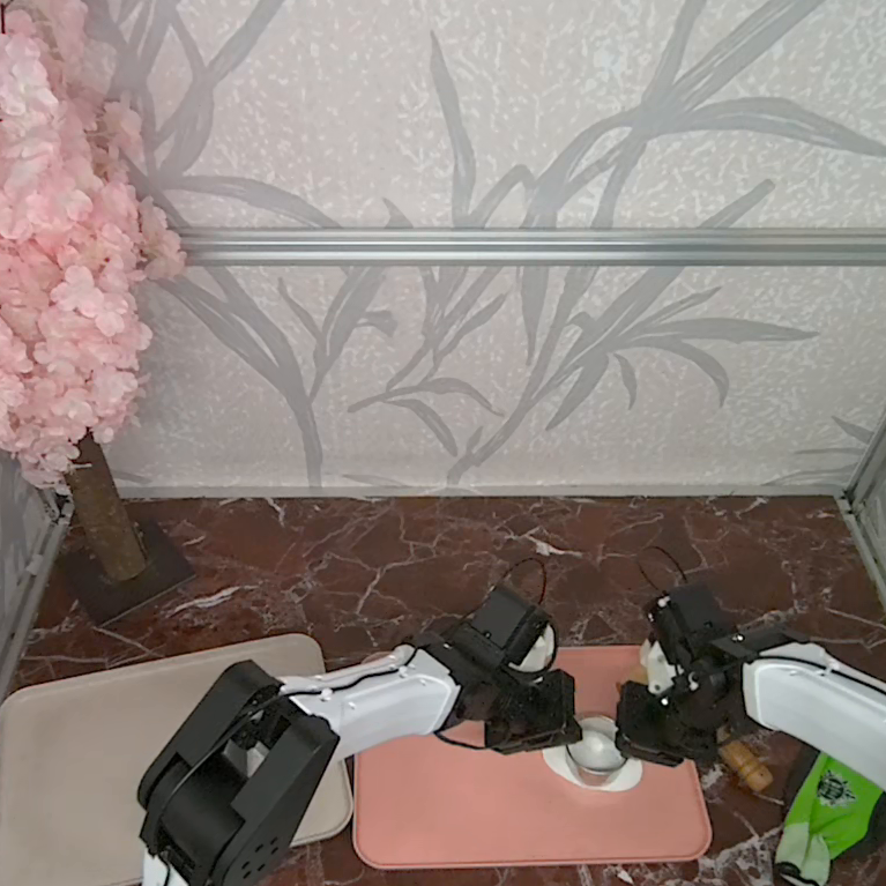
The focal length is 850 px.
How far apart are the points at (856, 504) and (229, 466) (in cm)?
92.5
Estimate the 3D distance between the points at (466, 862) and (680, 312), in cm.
70.9
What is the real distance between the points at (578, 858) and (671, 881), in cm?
9.6
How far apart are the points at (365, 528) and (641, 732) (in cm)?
51.0
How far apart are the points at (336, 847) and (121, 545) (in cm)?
47.6
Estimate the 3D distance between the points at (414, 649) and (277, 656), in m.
0.382
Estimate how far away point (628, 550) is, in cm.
116.8
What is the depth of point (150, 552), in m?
1.146
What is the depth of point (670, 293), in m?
1.039
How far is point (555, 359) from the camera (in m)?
1.112
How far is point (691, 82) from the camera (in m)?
0.858
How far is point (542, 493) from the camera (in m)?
1.243
